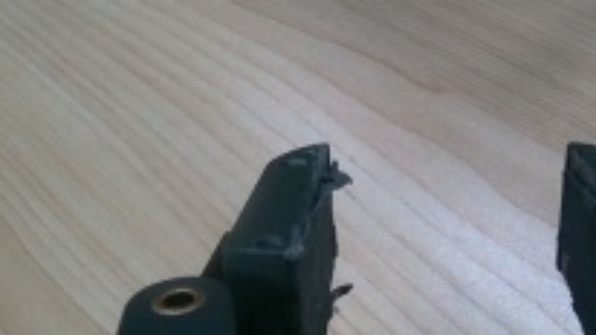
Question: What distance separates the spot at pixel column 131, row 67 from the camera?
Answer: 24.0 centimeters

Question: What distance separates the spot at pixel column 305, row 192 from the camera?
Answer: 8.9 centimeters

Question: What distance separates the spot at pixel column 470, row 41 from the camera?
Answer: 19.4 centimeters

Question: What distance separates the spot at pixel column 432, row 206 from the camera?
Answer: 17.1 centimeters

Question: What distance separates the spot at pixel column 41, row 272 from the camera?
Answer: 20.7 centimeters

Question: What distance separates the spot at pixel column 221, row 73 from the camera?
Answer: 22.3 centimeters

